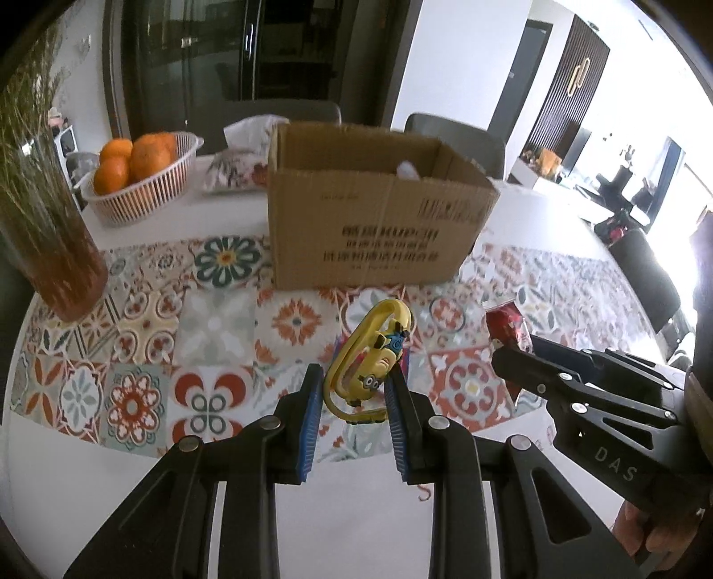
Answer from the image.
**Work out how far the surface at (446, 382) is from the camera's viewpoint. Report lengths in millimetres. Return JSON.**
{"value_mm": 279}

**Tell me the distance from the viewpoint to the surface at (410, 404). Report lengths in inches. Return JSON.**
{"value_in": 3.5}

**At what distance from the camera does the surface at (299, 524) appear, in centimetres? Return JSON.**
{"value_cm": 17.6}

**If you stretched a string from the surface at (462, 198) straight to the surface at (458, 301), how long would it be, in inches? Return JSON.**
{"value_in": 6.0}

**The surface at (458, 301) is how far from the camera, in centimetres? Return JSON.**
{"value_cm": 35.1}

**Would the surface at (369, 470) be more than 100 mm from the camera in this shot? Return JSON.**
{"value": true}

